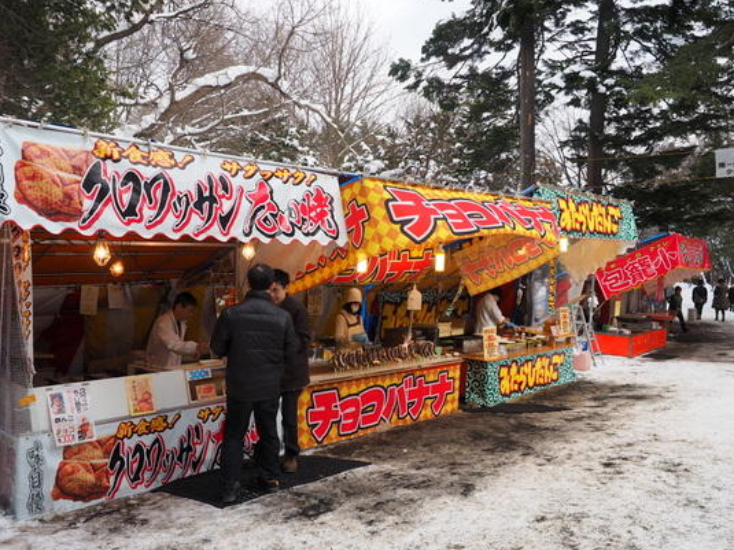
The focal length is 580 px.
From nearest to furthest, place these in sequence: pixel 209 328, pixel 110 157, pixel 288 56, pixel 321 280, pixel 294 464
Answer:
pixel 110 157
pixel 294 464
pixel 321 280
pixel 209 328
pixel 288 56

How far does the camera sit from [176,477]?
19.1 ft

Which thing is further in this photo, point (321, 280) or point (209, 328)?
point (209, 328)

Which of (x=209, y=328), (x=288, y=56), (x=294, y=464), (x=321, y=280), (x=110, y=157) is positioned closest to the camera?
(x=110, y=157)

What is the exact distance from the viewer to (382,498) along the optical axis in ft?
17.7

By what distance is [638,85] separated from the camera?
54.1ft

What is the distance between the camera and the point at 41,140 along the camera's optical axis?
180 inches

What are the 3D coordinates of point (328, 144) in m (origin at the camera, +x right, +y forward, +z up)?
(-1.46, 22.04, 4.91)

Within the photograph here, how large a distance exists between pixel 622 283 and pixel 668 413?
7.12 meters

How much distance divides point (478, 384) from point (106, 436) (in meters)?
5.96

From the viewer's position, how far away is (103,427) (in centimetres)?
523

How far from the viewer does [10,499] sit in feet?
15.8

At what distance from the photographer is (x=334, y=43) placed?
70.8ft

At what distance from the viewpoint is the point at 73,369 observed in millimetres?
8979

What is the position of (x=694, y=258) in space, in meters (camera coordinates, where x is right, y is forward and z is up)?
(9.90, 17.66, 0.49)

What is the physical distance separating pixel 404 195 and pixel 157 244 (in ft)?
11.3

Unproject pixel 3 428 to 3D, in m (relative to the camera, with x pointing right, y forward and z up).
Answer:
(-3.22, 5.07, -1.36)

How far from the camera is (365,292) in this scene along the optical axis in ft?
38.1

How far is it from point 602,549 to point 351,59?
20.3m

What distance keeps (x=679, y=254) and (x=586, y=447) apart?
10629 millimetres

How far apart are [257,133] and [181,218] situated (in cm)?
1406

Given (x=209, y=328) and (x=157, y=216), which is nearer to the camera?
(x=157, y=216)
